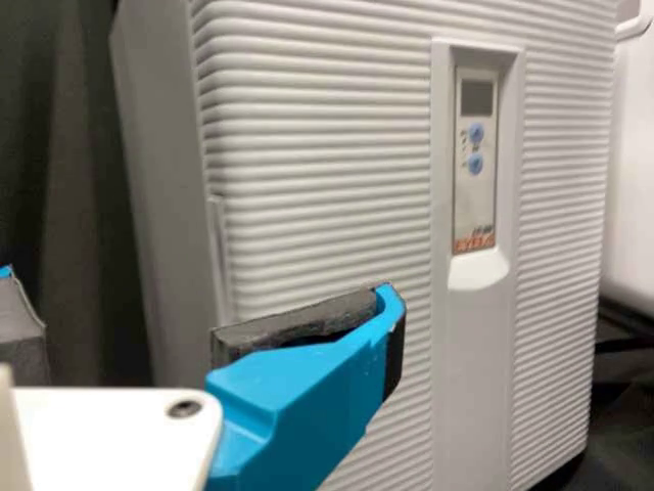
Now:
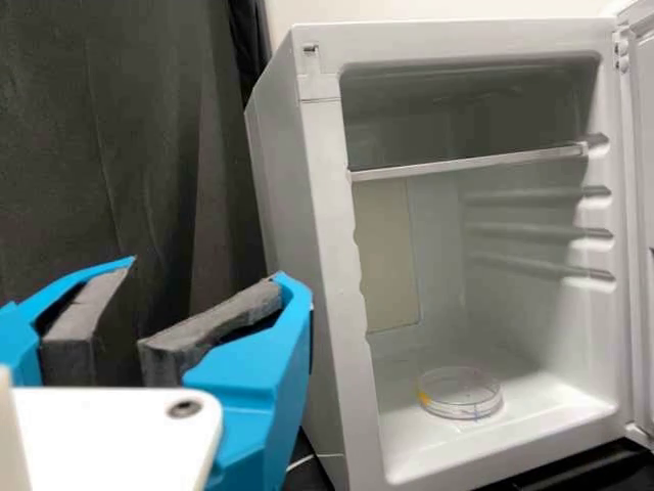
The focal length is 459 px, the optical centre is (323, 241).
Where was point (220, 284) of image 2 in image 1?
[86, 258]
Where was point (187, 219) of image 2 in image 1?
[41, 166]
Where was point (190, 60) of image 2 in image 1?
out of view
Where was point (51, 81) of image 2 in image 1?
out of view
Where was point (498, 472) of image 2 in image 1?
out of view
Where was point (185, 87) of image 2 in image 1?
out of view
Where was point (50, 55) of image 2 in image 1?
out of view
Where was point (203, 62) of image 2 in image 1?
out of view
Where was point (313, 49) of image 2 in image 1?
out of view
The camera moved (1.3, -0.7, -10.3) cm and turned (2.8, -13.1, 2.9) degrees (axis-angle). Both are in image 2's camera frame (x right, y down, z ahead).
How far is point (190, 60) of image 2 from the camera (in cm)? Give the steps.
Same point in image 1: out of view, so can't triangulate
Depth by eye ≈ 55.5 cm
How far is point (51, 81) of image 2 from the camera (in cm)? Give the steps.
Same point in image 1: out of view, so can't triangulate
Depth by eye ≈ 51.6 cm
